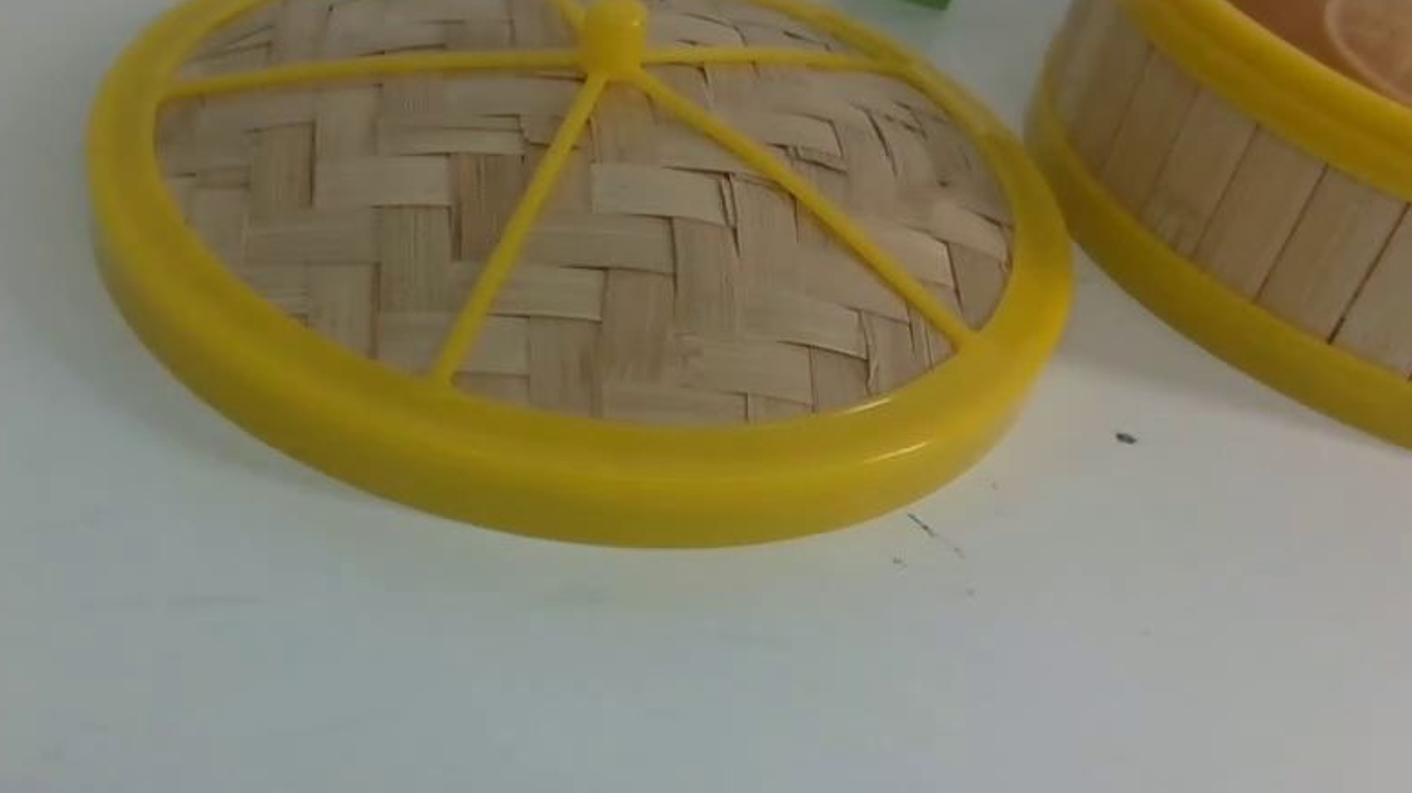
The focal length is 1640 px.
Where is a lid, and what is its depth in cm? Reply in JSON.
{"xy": [601, 227], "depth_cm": 34.4}
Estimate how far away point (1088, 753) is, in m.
0.302
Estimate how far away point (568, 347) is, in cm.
32.5
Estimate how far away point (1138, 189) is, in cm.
41.7
